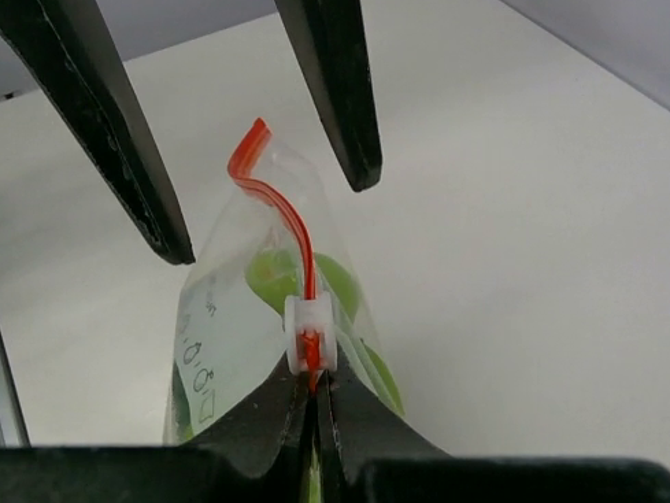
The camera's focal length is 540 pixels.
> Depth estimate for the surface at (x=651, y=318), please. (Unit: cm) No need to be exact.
approx. 44 cm
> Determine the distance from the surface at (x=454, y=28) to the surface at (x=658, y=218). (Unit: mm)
approx. 366 mm
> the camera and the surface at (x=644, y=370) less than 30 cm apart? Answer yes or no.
no
